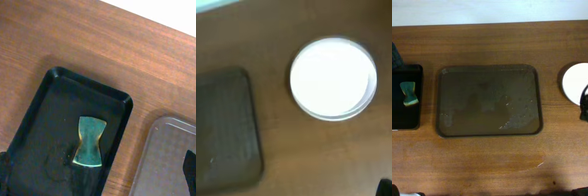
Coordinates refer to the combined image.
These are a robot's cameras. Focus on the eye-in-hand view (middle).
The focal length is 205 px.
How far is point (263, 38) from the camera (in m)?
0.55
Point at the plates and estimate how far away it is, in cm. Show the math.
Location: (333, 78)
Edges: (289, 79), (377, 79)
Size in the image = 377 - 289 = 88 px
Actual size ≈ 19.1 cm
Distance = focal length * actual size / size in the image = 205 * 19.1 / 88 = 44.5 cm
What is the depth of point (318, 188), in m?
0.42
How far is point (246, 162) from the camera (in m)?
0.46
